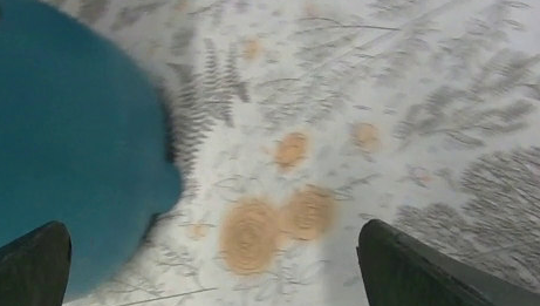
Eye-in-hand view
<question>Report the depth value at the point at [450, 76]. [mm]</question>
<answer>It's about 246 mm away.</answer>
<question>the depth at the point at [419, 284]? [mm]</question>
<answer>About 108 mm from the camera.</answer>
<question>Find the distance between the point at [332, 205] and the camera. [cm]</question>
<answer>The point at [332, 205] sits about 27 cm away.</answer>
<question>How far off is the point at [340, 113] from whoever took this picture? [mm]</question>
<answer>278 mm, roughly.</answer>
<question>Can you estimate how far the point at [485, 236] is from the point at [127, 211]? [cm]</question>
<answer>Close to 20 cm.</answer>
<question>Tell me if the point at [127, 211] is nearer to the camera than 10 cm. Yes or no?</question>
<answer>No</answer>
